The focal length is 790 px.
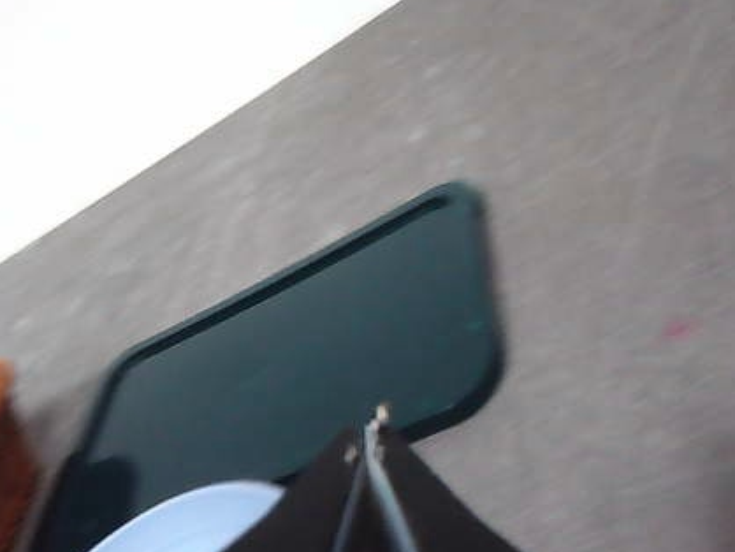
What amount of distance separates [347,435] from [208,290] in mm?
405

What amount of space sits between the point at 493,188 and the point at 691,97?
0.100 m

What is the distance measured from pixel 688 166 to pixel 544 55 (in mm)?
174

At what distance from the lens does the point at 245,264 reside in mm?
513

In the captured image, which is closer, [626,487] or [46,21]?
[626,487]

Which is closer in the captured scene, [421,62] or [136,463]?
[136,463]

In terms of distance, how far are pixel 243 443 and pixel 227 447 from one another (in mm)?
10

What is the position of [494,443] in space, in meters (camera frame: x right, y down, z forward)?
(0.046, 0.061, 0.284)

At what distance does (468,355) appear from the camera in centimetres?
31.5

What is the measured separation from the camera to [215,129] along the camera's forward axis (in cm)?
79.2

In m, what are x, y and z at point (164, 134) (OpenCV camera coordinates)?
(-0.206, -0.144, 0.807)

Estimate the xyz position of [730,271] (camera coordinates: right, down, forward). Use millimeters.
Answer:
(126, -1, 276)

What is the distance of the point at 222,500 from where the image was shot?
30.8 centimetres

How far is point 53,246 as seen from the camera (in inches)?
32.59

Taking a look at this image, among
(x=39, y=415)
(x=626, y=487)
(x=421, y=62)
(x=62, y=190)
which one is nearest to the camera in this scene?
(x=626, y=487)

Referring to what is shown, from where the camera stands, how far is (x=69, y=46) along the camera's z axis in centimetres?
75.7

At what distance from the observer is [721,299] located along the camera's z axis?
270 mm

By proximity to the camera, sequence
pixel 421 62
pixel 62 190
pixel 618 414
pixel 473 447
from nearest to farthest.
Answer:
pixel 618 414
pixel 473 447
pixel 421 62
pixel 62 190

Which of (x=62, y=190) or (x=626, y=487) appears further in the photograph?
(x=62, y=190)

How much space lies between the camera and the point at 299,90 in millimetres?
719

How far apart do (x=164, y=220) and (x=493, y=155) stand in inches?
13.75

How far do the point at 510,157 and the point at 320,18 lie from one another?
1.258 ft

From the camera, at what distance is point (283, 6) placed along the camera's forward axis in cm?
73.0
